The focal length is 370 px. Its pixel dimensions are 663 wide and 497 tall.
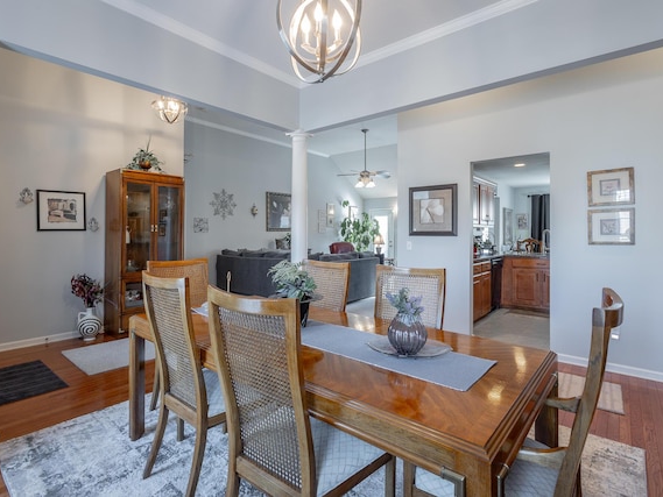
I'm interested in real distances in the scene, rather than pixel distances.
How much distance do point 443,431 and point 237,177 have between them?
7.04m

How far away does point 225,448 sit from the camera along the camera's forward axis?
7.07ft

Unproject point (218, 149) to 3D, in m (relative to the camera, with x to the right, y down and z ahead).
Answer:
(-2.16, -1.89, 7.05)

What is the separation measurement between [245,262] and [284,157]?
314 centimetres

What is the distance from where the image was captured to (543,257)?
18.2 ft

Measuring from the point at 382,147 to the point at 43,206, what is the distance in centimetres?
646

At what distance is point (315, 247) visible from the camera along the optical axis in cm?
937

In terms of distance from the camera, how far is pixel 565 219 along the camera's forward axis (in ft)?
11.5

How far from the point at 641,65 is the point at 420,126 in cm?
206

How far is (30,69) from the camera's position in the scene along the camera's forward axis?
13.0 ft

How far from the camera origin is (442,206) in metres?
4.24

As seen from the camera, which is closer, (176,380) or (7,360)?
(176,380)

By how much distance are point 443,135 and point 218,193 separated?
14.6ft

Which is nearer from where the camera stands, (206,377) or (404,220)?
(206,377)

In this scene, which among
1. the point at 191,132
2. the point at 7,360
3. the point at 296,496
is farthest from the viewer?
the point at 191,132

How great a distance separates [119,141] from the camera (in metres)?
4.67

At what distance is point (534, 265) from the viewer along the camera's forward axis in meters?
5.68

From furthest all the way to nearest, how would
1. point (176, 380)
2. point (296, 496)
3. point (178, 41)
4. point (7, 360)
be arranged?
1. point (7, 360)
2. point (178, 41)
3. point (176, 380)
4. point (296, 496)

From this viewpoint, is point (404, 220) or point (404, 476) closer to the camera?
point (404, 476)

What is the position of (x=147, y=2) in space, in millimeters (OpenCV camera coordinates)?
(-1353, -1805, 2711)

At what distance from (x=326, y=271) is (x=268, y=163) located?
5858mm

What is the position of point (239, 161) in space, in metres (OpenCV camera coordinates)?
(-1.86, -1.76, 7.43)

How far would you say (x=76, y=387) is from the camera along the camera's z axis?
3.00 m
